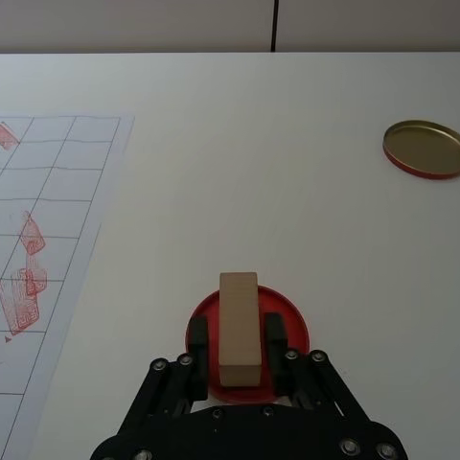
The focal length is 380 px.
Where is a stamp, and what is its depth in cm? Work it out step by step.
Pixel: (239, 327)
Endpoints: (240, 272), (240, 386)
Size in the image = 386 − 272 = 114 px
Real size ≈ 5.0 cm
Depth = focal length × real size / size in the image = 380 × 5.0 / 114 = 16.7 cm
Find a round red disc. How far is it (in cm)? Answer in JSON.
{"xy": [294, 321], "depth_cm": 19.7}
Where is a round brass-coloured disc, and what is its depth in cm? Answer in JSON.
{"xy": [427, 148], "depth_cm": 30.0}
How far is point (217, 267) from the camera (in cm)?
23.9
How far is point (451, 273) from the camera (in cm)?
23.5
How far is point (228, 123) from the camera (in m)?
0.324
